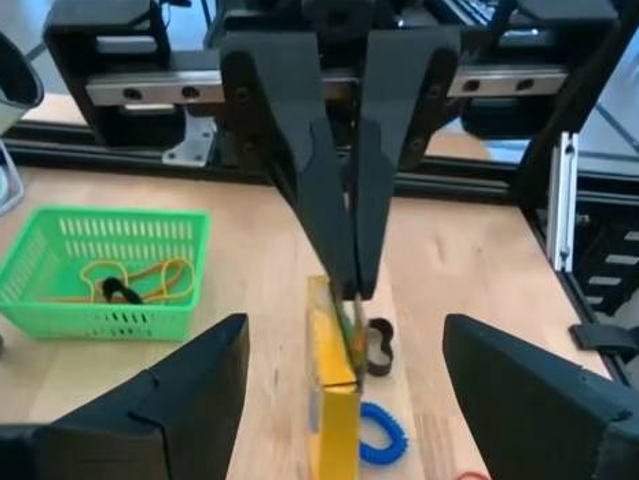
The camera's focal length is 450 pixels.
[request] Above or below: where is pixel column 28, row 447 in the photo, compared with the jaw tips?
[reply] below
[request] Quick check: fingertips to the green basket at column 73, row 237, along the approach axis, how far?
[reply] about 28.9 cm
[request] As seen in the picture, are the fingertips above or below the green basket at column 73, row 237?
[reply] below
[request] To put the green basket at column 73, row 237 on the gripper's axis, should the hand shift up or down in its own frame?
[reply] down
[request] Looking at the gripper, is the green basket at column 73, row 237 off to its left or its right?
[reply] left
